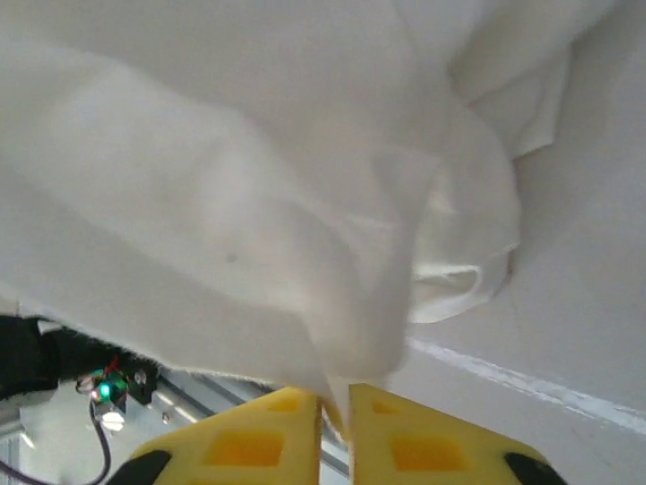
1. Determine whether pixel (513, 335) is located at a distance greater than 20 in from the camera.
no
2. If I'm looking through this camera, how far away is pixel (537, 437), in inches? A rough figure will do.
roughly 9 in
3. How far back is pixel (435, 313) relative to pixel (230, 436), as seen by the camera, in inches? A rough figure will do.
roughly 7 in
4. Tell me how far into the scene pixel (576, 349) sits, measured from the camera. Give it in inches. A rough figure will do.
roughly 8 in
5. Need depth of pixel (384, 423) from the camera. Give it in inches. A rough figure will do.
roughly 3 in
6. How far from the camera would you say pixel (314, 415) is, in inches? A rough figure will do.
roughly 3 in
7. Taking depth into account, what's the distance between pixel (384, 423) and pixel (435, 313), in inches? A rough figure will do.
roughly 7 in
